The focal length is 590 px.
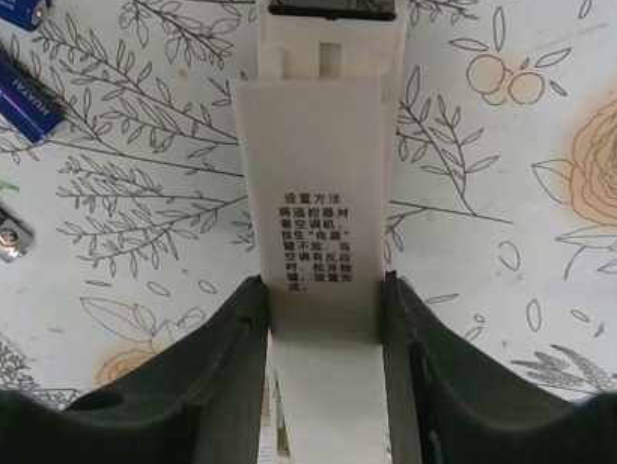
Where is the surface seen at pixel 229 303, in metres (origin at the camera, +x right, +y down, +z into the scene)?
(-0.016, 0.015, 0.124)

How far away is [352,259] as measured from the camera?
0.130 meters

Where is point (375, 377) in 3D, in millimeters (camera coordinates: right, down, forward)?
(17, 38, 153)

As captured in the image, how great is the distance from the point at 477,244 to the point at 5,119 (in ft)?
0.429

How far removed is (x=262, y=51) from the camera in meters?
0.113

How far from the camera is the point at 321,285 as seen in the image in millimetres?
135

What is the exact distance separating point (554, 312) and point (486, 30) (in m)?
0.089

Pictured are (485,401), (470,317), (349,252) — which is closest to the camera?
(485,401)

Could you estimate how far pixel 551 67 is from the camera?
13.4 centimetres

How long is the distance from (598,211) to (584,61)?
0.140ft

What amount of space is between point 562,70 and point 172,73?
0.093 metres

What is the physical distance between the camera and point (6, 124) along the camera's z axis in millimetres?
156

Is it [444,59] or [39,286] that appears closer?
[444,59]

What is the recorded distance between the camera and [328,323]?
0.465 ft

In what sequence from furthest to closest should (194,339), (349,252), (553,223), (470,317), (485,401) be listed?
(470,317) > (553,223) > (349,252) > (194,339) > (485,401)

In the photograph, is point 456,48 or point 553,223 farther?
point 553,223

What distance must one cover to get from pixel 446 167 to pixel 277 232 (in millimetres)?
51

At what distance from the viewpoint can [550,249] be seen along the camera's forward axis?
0.533 ft

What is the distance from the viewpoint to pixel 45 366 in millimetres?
210

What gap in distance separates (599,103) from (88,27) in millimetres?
123

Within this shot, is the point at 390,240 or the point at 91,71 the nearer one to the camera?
the point at 91,71

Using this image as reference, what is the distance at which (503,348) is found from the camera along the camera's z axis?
18.5 cm

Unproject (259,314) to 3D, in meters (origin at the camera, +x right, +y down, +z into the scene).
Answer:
(-0.009, 0.016, 0.116)
